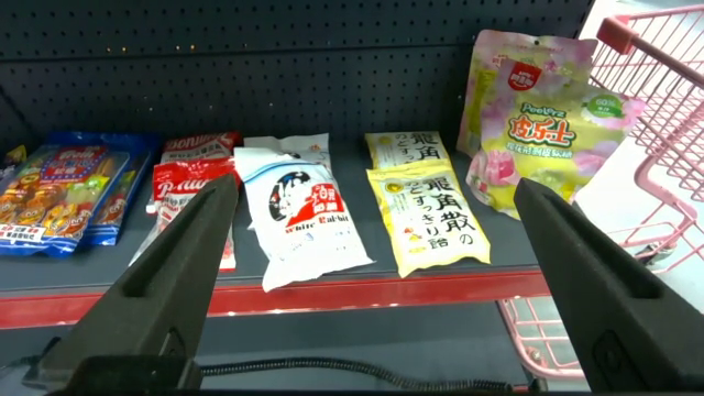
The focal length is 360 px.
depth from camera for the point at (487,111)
Around 47.8 centimeters.
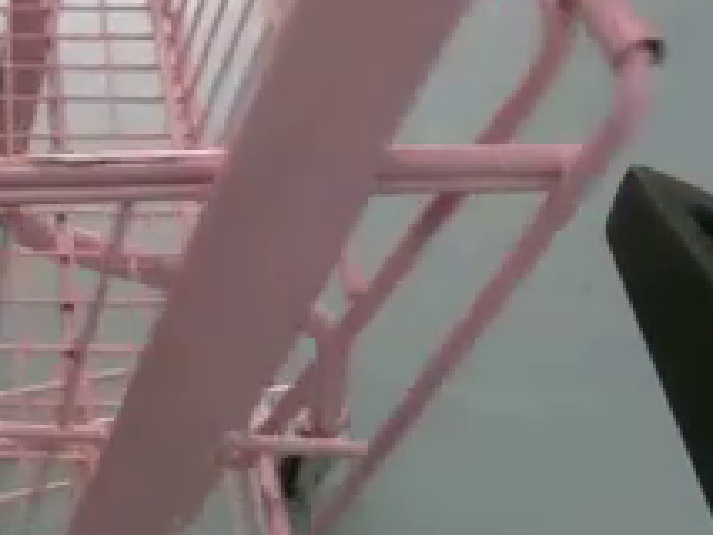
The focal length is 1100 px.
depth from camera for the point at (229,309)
Around 23.0 centimeters.
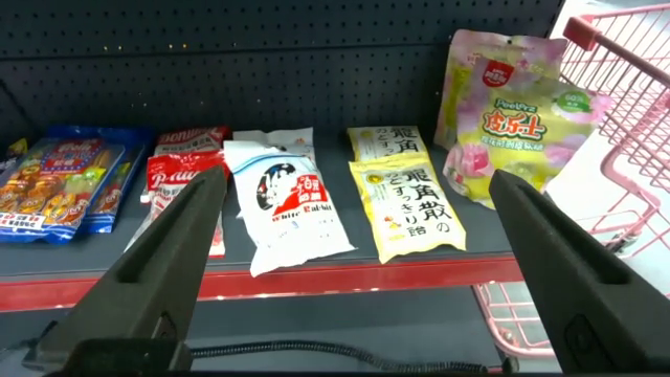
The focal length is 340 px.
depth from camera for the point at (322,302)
Around 78.5 centimeters.
